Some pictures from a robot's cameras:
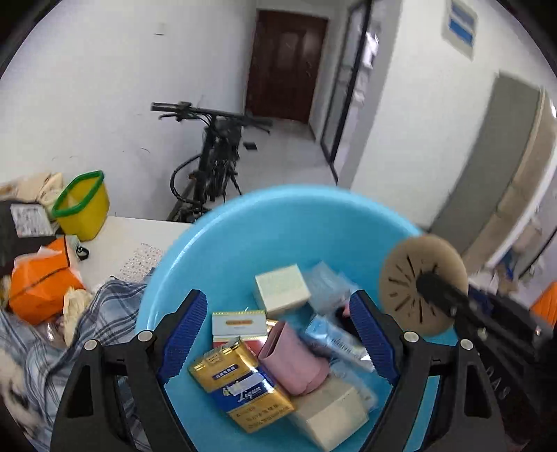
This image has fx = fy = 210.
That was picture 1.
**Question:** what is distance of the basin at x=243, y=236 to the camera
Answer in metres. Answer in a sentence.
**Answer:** The depth is 0.20 meters.

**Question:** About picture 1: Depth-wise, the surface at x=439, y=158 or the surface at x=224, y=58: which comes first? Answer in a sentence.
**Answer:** Pretty sure it's the surface at x=439, y=158.

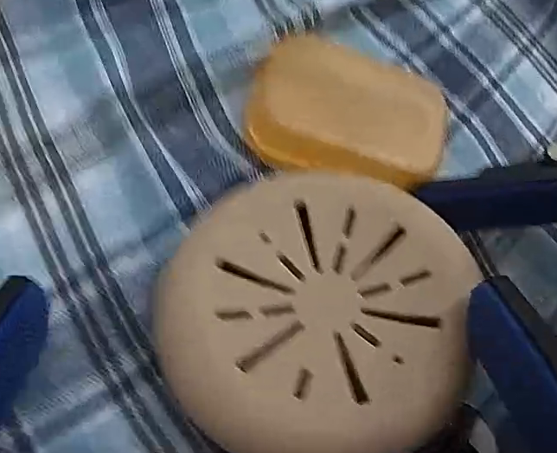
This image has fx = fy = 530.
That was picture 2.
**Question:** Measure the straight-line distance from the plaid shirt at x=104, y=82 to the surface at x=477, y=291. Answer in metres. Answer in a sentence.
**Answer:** The distance is about 0.12 meters.

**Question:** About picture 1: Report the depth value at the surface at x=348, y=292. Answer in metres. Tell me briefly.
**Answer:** Estimated at 0.23 meters.

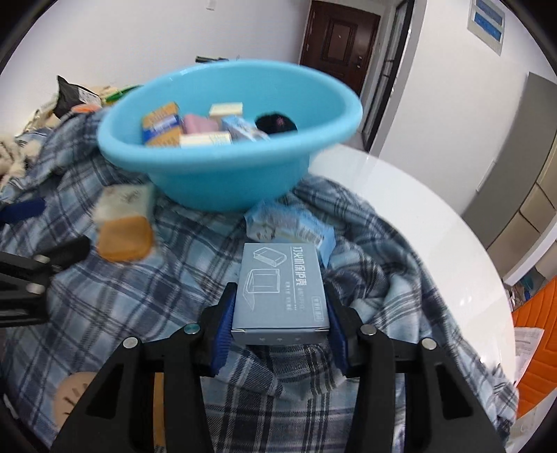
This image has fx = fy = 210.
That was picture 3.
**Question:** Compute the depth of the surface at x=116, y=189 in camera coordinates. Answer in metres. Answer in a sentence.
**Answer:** That's 0.22 meters.

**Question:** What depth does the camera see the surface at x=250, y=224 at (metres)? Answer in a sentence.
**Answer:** I'd estimate 0.19 meters.

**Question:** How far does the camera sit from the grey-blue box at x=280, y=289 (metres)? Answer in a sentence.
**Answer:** It's roughly 0.11 meters from the lens.

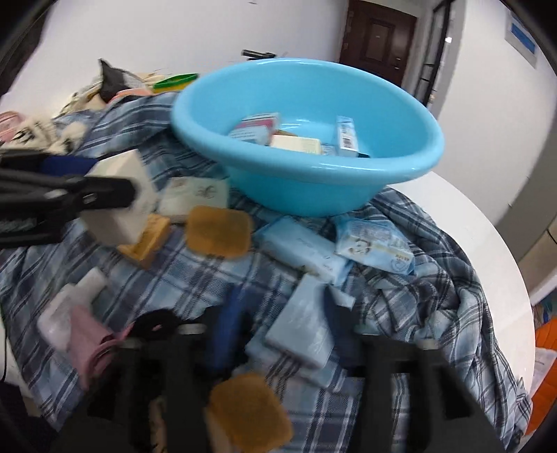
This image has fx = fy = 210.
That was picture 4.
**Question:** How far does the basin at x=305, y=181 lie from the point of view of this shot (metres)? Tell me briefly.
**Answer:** Somewhere near 0.12 meters.

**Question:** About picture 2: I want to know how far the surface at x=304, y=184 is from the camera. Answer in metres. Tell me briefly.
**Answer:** Roughly 0.12 meters.

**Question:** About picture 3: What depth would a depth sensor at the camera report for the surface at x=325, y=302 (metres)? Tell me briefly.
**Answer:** Depth: 0.10 meters.

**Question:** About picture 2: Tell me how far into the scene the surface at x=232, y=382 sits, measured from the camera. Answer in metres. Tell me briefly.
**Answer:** Roughly 0.10 meters.

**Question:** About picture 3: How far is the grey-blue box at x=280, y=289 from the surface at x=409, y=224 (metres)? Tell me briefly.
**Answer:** Around 0.29 meters, point to point.

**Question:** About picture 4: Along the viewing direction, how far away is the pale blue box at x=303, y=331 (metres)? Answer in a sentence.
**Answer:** I'd say 0.14 meters.

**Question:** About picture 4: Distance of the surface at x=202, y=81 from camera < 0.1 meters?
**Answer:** No

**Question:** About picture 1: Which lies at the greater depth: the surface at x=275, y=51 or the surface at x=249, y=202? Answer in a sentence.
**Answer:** It would be the surface at x=275, y=51.

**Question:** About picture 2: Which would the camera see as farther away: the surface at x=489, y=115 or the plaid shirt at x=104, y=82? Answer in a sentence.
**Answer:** It's the surface at x=489, y=115.

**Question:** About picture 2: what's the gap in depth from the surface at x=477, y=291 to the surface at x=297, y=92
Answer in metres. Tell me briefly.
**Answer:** 0.04 meters farther.

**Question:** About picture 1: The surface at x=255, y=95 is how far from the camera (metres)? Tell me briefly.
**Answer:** Depth: 3.03 meters.

